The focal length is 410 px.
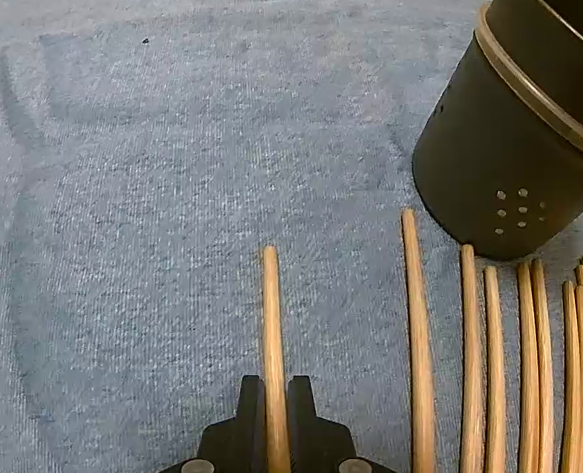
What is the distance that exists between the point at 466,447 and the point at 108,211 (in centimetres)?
15.5

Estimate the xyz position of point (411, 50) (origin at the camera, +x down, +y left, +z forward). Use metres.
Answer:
(-0.114, -0.072, 0.226)

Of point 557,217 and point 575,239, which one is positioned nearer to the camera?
point 557,217

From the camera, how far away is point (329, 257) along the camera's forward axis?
149 mm

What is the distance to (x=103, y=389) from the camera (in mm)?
115

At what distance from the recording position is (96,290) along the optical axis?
13.2 centimetres

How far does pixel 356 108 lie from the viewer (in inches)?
7.52

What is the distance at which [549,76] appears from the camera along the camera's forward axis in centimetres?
9.1

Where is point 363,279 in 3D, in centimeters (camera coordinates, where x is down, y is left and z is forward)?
(1.5, -2.6, 14.6)

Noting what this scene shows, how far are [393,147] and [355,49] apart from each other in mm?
76

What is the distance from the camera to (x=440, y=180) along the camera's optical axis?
15.1cm

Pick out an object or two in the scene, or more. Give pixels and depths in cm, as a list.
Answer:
- dark grey utensil holder (548,117): 9.7 cm
- blue towel (144,137): 16.8 cm

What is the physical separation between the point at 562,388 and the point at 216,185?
162 millimetres

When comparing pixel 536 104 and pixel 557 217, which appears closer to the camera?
pixel 536 104

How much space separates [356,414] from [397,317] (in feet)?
0.123

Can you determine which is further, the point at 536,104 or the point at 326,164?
the point at 326,164

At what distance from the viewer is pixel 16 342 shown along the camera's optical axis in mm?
118

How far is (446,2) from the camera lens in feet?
0.900
